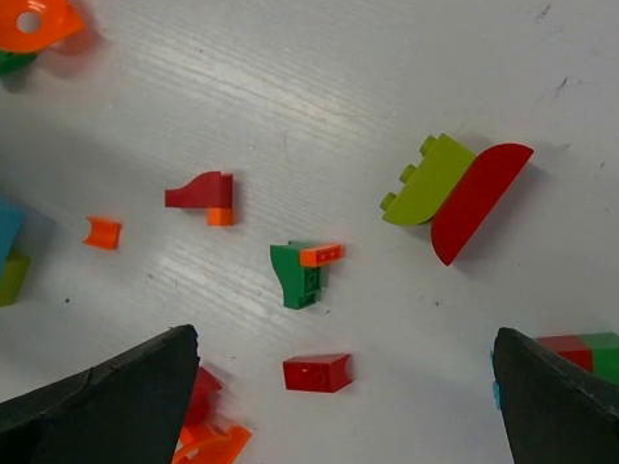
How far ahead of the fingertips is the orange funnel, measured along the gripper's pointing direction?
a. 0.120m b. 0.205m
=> b. 0.205m
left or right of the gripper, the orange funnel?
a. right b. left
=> b. left
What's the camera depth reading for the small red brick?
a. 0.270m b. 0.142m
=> a. 0.270m
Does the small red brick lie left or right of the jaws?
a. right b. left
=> b. left
